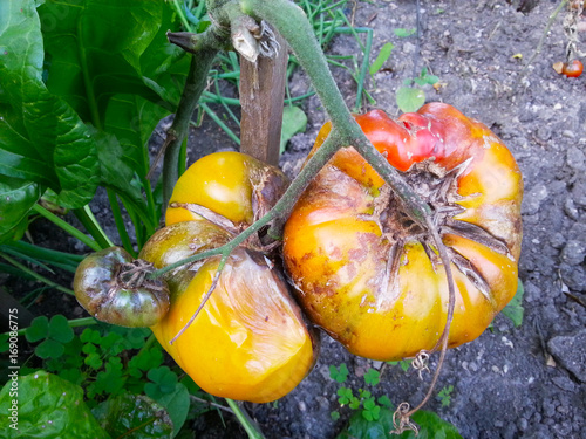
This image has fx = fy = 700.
Question: What's the actual width across the shriveled tomato at column 394, row 251?
A) 0.111 meters
B) 0.038 meters
C) 0.187 meters
D) 0.065 meters
Answer: A) 0.111 meters

Question: how long the thick green stem at column 274, row 211 is?
A) 0.091 meters
B) 0.043 meters
C) 0.194 meters
Answer: A) 0.091 meters

Question: Give me the depth of the thick green stem at column 274, row 211.
A) 0.484 meters
B) 0.289 meters
Answer: B) 0.289 meters

Question: What's the distance from my viewpoint to the tomato calyx at column 443, row 219?
A) 0.138 meters
B) 0.205 meters
C) 0.303 meters
Answer: C) 0.303 meters

Question: What's the range from the camera to the shriveled tomato at column 394, row 251?
A) 0.143 meters
B) 0.291 meters
C) 0.071 meters
Answer: B) 0.291 meters

